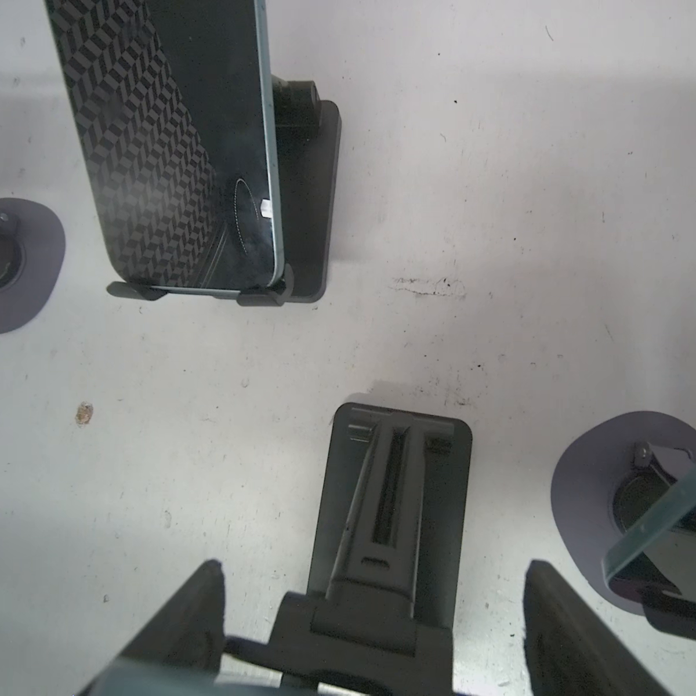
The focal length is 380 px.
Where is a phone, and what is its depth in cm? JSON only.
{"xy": [163, 64], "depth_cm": 13.2}
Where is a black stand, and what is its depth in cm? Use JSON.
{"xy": [307, 119], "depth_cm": 22.1}
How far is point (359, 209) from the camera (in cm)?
22.3
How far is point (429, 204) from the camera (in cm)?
21.9
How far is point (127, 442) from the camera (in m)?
0.214
